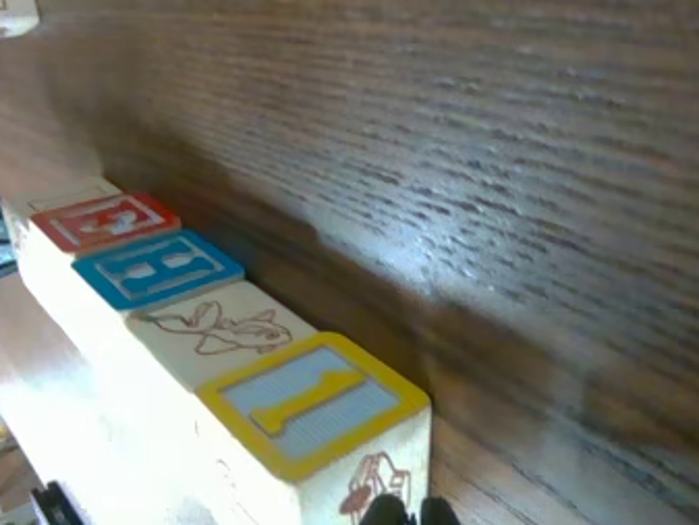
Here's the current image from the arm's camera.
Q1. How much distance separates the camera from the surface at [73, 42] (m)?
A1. 0.204 meters.

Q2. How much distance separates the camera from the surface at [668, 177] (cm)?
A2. 6.8 centimeters.

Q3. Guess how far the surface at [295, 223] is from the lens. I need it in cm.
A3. 13.3 centimeters.

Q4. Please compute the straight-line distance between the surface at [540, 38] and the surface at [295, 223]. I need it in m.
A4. 0.068 meters.

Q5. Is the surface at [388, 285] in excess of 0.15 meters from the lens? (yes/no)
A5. No.

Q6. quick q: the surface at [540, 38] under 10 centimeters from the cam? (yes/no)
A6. Yes.

